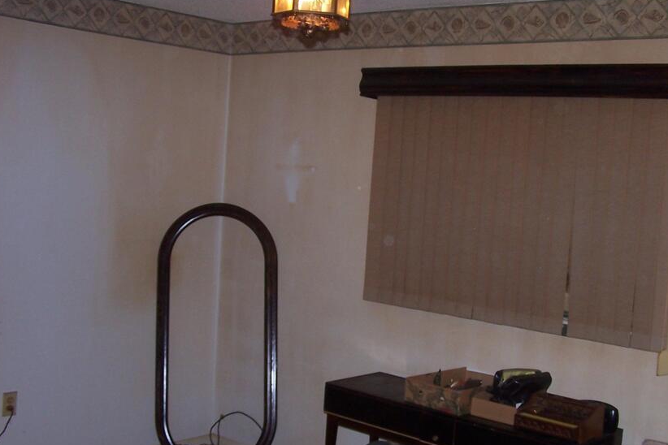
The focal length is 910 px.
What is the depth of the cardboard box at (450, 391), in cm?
404.5
